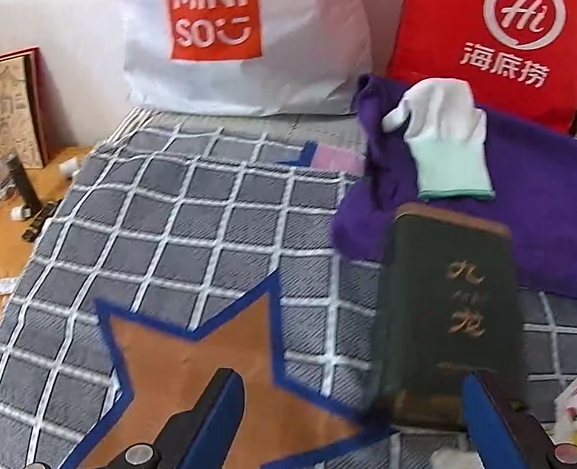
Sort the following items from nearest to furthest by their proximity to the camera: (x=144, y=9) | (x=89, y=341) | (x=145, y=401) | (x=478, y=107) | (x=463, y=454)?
(x=463, y=454)
(x=145, y=401)
(x=89, y=341)
(x=144, y=9)
(x=478, y=107)

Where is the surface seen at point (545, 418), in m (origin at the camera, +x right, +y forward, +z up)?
(0.166, 0.197, -0.120)

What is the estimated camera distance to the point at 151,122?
1.240 feet

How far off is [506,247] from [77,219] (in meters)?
0.314

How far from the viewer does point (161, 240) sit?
0.935 ft

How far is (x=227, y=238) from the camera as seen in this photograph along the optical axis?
287 millimetres

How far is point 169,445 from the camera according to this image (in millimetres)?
77

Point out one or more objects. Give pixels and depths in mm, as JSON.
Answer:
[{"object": "purple towel", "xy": [520, 213], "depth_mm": 314}]

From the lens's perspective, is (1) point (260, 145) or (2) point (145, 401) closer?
(2) point (145, 401)

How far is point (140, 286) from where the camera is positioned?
0.256 metres

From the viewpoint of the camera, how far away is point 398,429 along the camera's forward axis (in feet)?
0.655

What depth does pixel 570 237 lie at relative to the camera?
30.0 centimetres

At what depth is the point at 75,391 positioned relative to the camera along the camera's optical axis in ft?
0.666

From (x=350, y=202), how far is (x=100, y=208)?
0.653 feet

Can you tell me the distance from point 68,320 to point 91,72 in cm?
48.0

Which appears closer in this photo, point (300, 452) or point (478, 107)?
point (300, 452)

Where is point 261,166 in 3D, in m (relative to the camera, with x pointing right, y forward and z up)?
(-0.024, 0.336, 0.059)

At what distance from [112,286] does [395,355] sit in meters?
0.193
